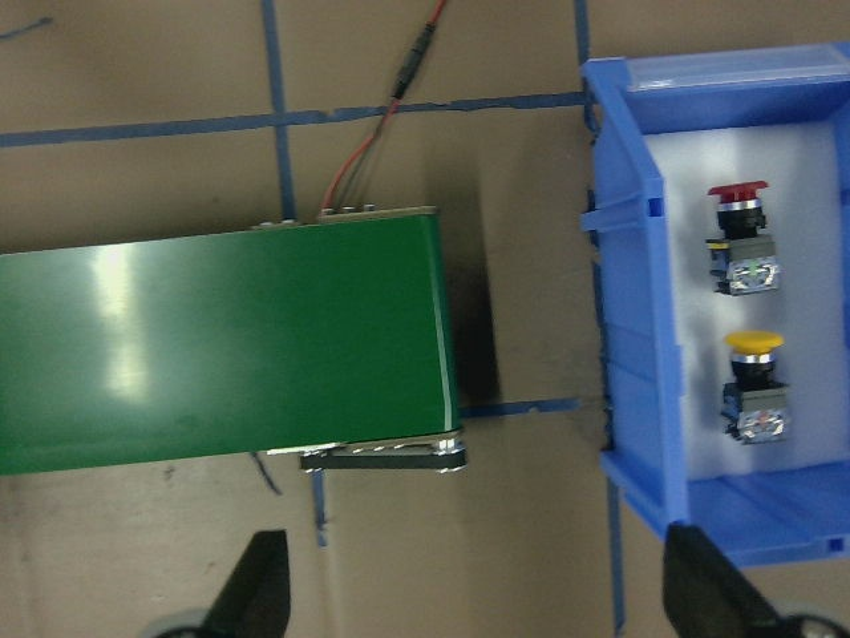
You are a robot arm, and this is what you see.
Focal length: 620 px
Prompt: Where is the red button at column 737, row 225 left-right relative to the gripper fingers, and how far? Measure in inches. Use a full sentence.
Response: The arm's lateral step to align the jaws with the red button at column 737, row 225 is 8.1 inches to the right.

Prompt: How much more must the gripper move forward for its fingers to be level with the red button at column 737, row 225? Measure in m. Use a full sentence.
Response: The approach depth from the fingertips to the red button at column 737, row 225 is about 0.285 meters.

